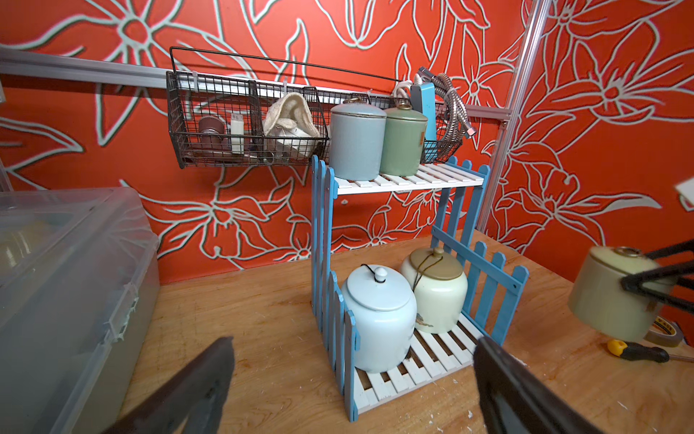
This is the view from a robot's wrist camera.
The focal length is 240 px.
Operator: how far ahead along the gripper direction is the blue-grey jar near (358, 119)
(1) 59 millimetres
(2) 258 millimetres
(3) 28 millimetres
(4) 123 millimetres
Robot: (2)
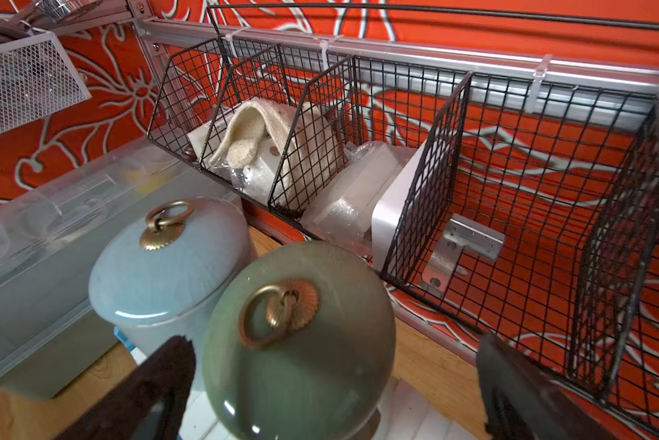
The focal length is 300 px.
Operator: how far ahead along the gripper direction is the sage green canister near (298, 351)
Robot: 7 millimetres
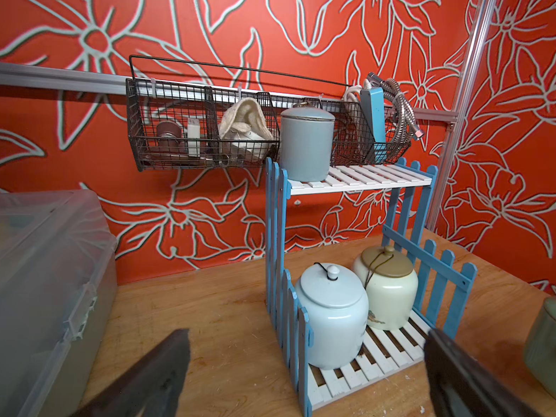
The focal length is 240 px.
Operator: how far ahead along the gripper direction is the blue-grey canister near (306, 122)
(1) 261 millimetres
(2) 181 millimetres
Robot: (1)
